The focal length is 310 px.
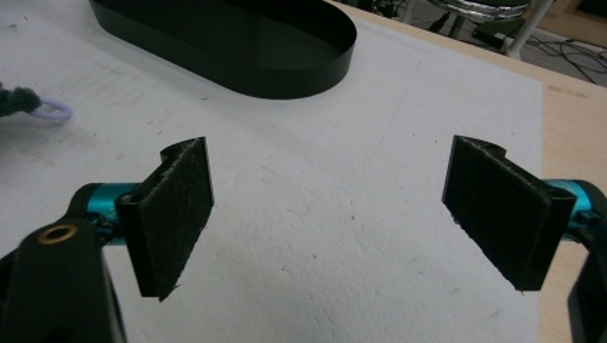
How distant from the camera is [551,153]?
261mm

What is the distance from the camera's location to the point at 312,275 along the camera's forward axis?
0.570 ft

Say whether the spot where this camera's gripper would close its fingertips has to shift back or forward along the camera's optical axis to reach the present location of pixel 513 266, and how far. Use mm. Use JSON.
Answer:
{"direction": "back", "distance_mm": 33}

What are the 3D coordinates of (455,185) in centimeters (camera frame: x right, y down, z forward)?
(5.1, 0.5, 10.3)

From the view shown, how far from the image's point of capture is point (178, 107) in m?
0.25

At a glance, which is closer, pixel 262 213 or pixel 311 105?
pixel 262 213

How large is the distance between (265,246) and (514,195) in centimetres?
13.4

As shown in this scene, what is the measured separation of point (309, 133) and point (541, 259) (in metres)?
0.19

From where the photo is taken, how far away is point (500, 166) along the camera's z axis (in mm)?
83

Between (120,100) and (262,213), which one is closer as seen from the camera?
(262,213)

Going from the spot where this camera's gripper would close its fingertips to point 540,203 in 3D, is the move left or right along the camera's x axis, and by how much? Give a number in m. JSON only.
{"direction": "right", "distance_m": 0.045}

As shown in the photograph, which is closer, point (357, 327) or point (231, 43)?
point (357, 327)

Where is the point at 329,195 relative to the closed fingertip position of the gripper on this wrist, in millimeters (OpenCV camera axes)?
(9, 10, 97)

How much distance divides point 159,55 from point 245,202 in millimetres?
186

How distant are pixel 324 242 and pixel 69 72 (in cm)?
26.3

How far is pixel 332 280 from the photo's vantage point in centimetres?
17.2

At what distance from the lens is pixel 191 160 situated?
0.09 meters

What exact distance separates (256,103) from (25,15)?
0.28m

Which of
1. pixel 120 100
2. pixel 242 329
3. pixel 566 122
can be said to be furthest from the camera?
pixel 566 122

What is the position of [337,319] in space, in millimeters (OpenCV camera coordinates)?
(18, 77, 160)

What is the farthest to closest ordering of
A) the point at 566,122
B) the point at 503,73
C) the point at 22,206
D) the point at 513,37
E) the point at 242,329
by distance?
1. the point at 513,37
2. the point at 503,73
3. the point at 566,122
4. the point at 22,206
5. the point at 242,329

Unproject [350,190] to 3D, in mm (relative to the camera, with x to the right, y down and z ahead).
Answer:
(32, 14, 213)

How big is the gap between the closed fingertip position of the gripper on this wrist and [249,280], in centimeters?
8.6

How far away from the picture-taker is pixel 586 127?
290 mm

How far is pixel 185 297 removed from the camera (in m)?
0.16

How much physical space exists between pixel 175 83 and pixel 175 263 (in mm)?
229

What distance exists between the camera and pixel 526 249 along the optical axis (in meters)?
0.07
